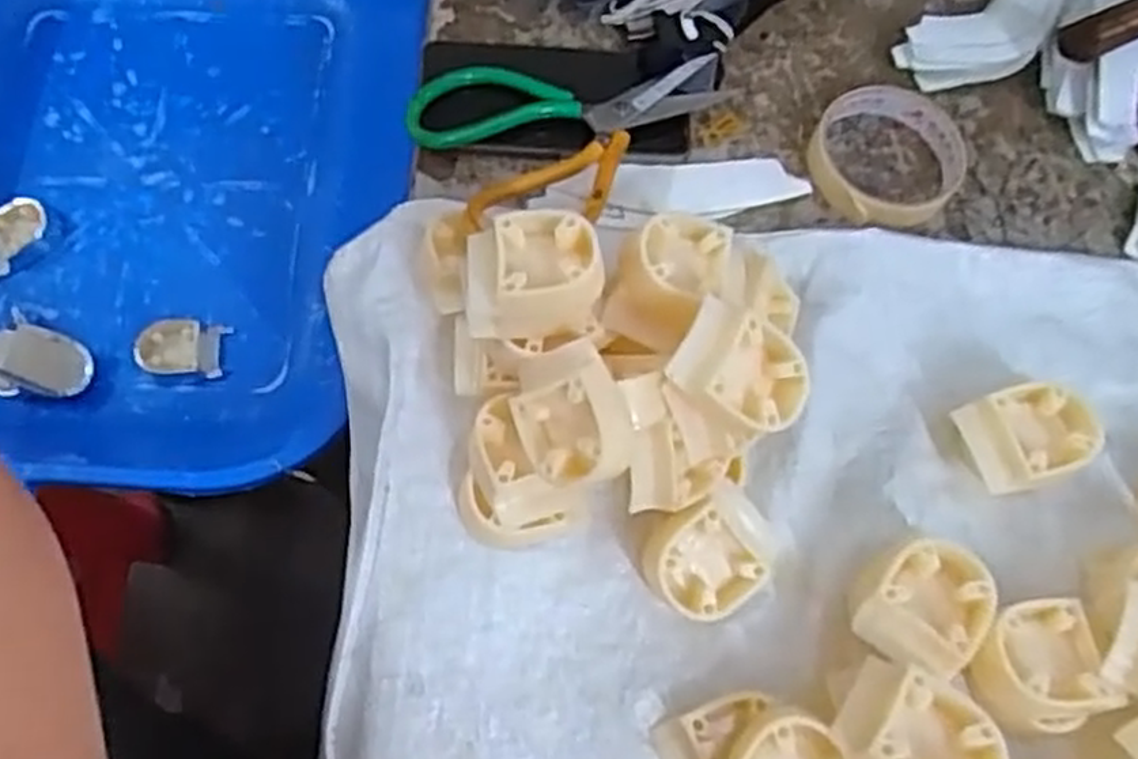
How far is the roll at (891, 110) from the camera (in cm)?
59.0
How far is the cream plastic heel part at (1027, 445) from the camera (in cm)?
50.5
